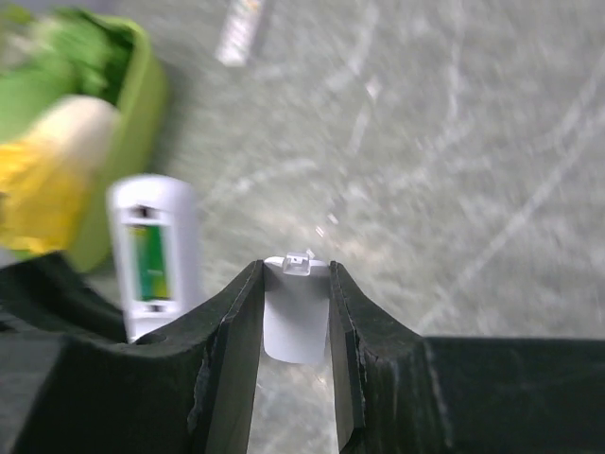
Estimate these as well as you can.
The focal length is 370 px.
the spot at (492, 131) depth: 37.8 centimeters.
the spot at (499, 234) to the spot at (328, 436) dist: 25.1 centimeters.
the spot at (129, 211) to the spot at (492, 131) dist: 34.6 centimeters.
